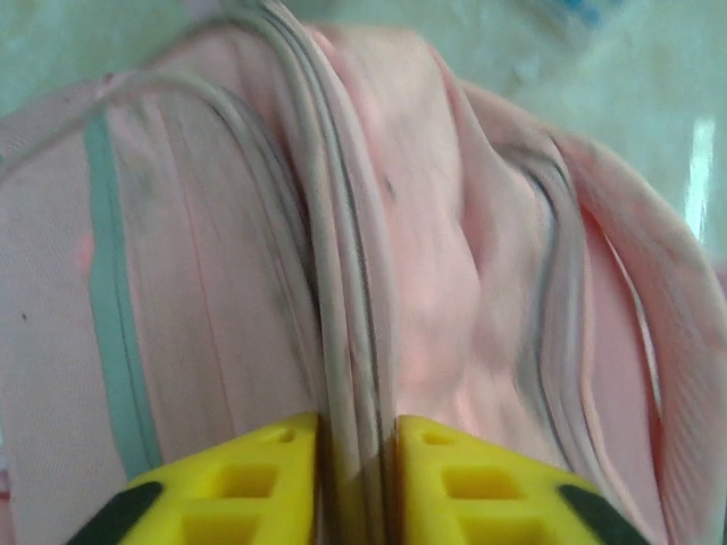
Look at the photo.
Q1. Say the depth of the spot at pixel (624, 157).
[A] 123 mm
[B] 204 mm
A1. B

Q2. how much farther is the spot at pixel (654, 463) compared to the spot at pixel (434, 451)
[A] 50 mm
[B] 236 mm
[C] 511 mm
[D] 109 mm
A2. D

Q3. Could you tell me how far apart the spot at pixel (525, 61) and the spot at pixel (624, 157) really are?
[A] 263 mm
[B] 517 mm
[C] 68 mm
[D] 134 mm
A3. C

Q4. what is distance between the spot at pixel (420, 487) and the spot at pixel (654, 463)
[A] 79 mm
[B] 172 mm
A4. B

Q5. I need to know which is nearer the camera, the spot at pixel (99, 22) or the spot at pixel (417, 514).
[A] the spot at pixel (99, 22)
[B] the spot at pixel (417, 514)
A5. B

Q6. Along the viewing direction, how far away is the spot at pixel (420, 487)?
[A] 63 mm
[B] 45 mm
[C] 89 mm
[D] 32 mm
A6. A

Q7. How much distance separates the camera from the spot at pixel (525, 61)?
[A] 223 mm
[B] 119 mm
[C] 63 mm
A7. A

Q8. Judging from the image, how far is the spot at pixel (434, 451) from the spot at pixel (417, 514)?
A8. 16 mm

